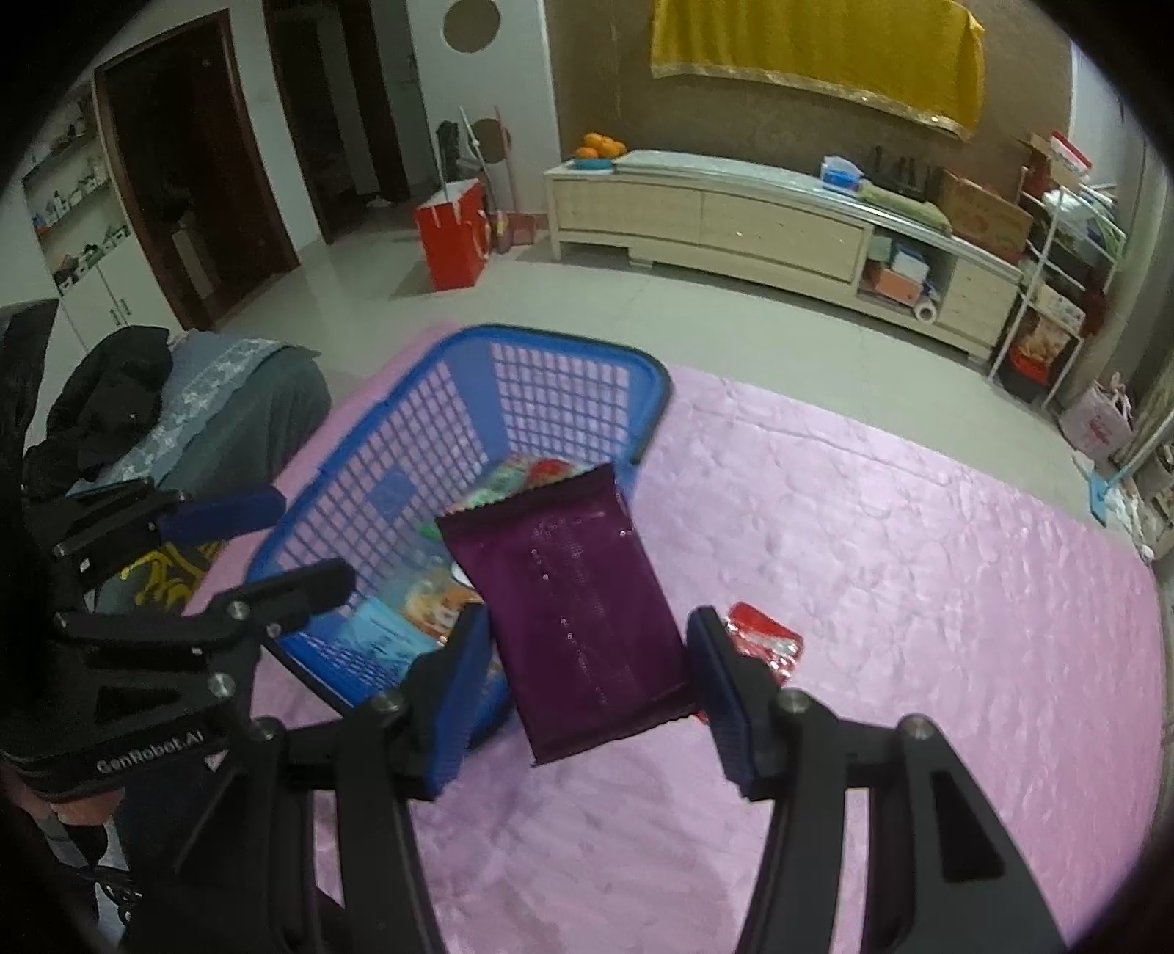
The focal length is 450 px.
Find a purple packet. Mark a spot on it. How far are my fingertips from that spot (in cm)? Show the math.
Where the fingertips would meet: pixel (592, 622), depth ≈ 12.9 cm
Purple packet: pixel (574, 610), depth ≈ 11.3 cm
Ahead = object depth - fingertip depth = 11.3 - 12.9 = -1.6 cm
Right of the fingertips ≈ -0.5 cm
Down from the fingertips ≈ -0.8 cm
Total distance = sqrt(ahead^2 + right^2 + down^2) = sqrt((-1.6)^2 + (-0.5)^2 + (-0.8)^2) = 1.9 cm
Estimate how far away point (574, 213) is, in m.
1.40
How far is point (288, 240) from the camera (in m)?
1.97
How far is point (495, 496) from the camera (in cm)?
33.5
